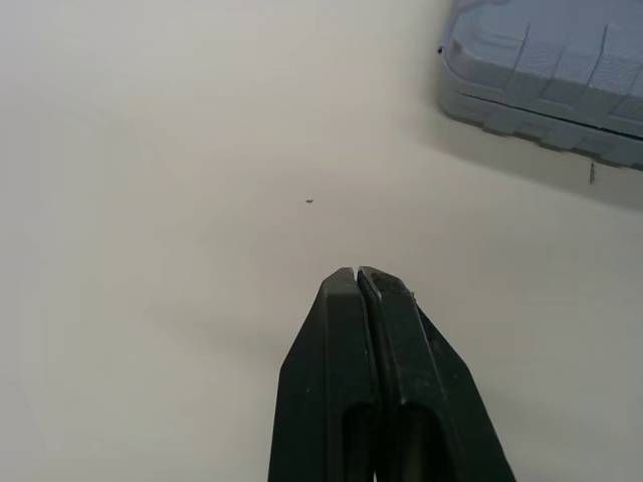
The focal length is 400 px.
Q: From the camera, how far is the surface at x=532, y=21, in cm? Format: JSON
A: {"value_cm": 15.0}
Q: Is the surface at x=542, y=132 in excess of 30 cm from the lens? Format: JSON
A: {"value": false}
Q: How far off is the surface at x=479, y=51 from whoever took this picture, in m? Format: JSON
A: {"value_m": 0.152}
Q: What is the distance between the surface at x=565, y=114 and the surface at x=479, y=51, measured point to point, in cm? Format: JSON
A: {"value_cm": 4.3}
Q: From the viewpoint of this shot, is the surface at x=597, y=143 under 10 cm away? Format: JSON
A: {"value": false}
